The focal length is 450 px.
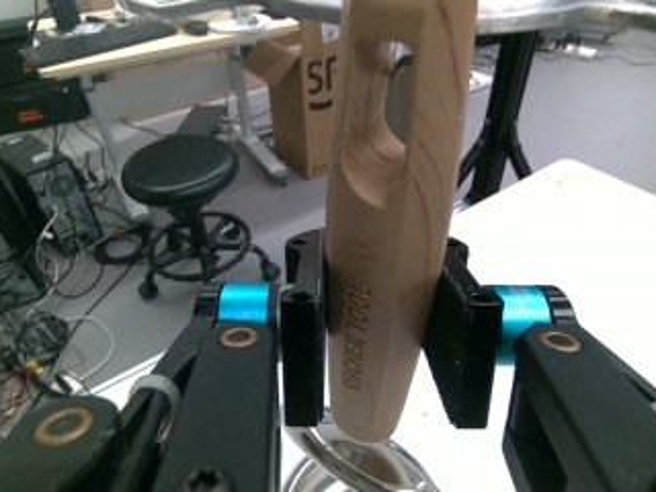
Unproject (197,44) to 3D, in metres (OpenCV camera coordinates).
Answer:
(-0.403, -0.624, 1.372)

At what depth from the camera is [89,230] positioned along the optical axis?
1.580 m

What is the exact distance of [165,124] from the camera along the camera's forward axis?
2.342 meters

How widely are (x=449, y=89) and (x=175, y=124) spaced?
8.165ft

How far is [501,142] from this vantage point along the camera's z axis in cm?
150.1

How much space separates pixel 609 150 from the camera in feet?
6.658

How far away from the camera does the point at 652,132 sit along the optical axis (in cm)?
214.3

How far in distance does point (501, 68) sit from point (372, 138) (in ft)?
4.971

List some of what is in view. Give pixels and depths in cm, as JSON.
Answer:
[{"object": "wooden handle", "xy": [398, 206], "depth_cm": 8.1}]

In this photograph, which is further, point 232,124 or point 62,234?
point 232,124

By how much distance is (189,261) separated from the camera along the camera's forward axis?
1.499 meters

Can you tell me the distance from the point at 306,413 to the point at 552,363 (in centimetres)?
4.5

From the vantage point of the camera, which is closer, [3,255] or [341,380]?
[341,380]

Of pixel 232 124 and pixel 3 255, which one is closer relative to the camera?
pixel 3 255

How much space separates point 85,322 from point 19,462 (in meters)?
1.516

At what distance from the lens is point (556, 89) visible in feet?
8.411

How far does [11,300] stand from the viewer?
1.349 metres

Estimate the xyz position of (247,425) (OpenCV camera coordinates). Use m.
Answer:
(-0.010, 0.022, 0.053)
